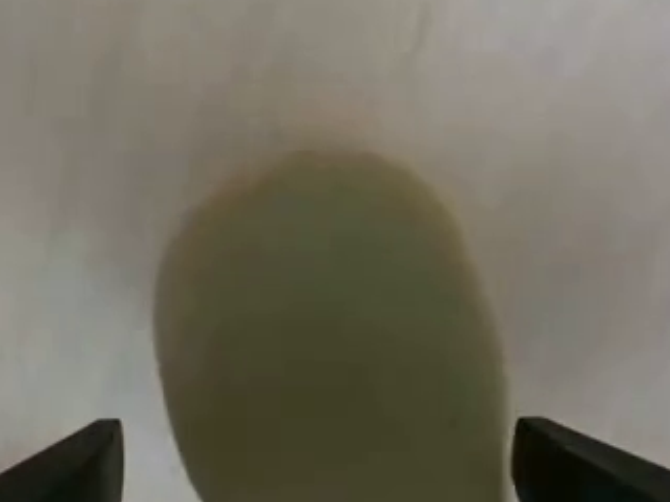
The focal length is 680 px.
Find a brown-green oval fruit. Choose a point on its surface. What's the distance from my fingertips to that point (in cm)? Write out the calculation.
Where the fingertips would meet: at (316, 447), depth ≈ 10.9 cm
Brown-green oval fruit: at (327, 346), depth ≈ 11.6 cm
Ahead = object depth − fingertip depth = 11.6 − 10.9 = 0.7 cm
Right of the fingertips ≈ 0.3 cm
Down from the fingertips ≈ -1.6 cm
Total distance = √(ahead² + right² + down²) = √(0.7² + 0.3² + (-1.6)²) = 1.8 cm
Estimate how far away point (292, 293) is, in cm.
11.6
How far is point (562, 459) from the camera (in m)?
0.09
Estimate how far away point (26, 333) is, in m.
0.13
